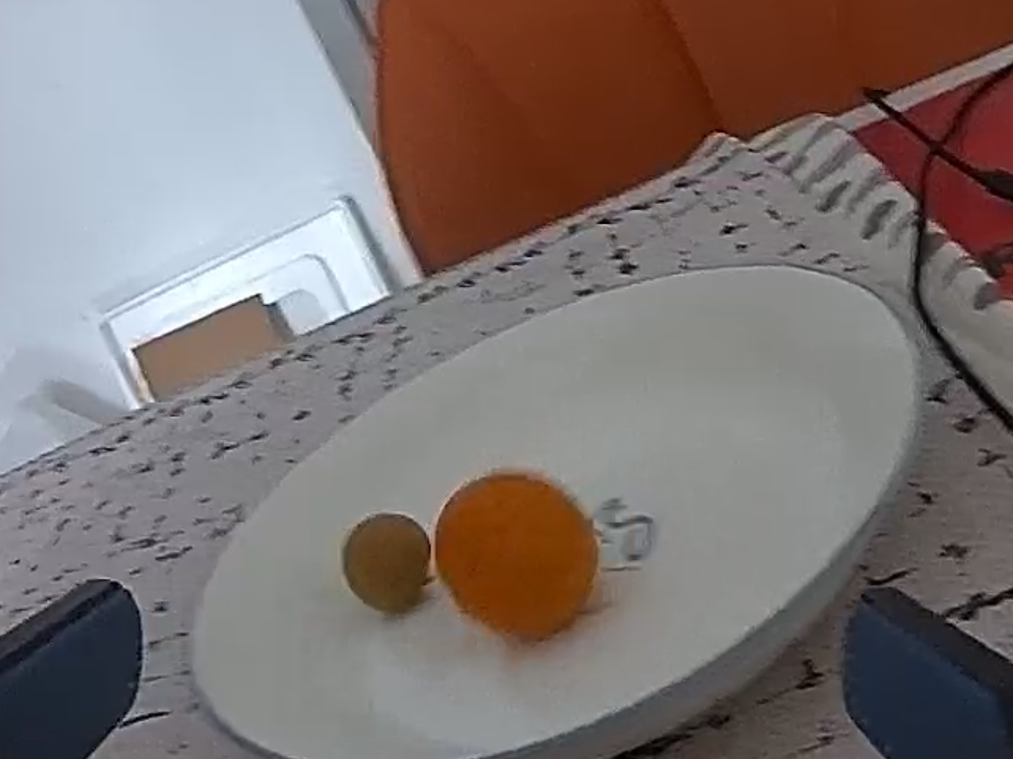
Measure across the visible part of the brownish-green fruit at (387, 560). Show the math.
True span ≈ 3.0 cm
Opposite edges: (387, 513), (387, 616)
Span in pixels = 616 - 513 = 103 px
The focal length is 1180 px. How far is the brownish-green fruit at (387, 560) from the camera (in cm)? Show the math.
Depth = focal length × true span / span in pixels = 1180 × 3.0 / 103 = 34.4 cm
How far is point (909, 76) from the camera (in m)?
0.771
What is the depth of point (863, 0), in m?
0.788
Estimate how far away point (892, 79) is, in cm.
78.0
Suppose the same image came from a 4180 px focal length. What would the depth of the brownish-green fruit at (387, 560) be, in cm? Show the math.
Depth = focal length × true span / span in pixels = 4180 × 3.0 / 103 = 121.7 cm
